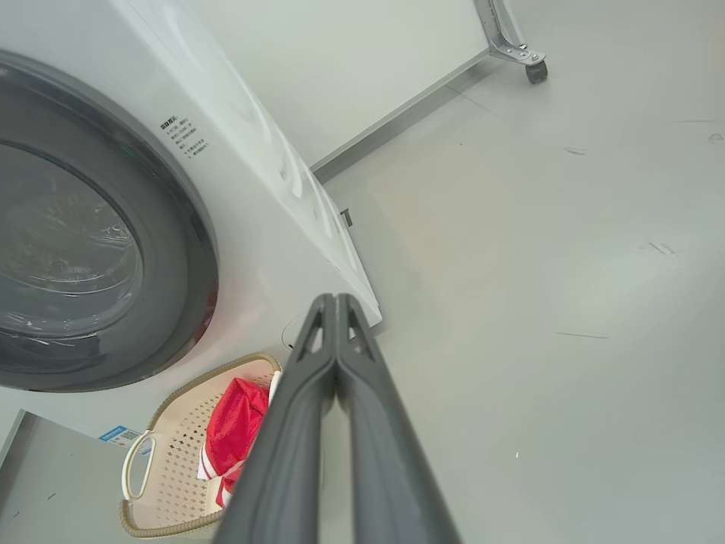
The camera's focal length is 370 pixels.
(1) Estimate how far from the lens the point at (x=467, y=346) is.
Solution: 54.0 cm.
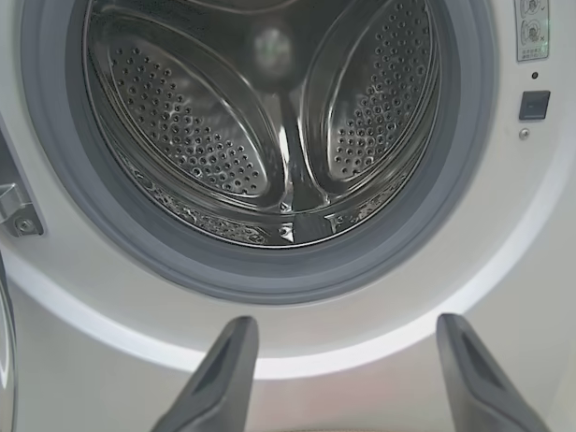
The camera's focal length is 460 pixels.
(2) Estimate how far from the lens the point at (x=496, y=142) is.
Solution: 33.1 cm.
